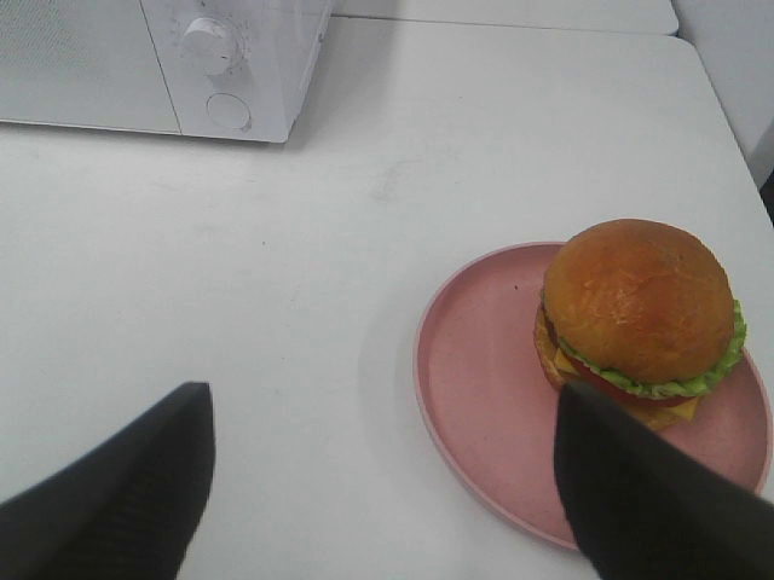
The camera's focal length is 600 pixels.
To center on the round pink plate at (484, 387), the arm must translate right.
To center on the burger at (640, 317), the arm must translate right.
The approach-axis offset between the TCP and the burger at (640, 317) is 17 centimeters.
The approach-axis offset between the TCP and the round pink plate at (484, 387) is 22 centimeters.
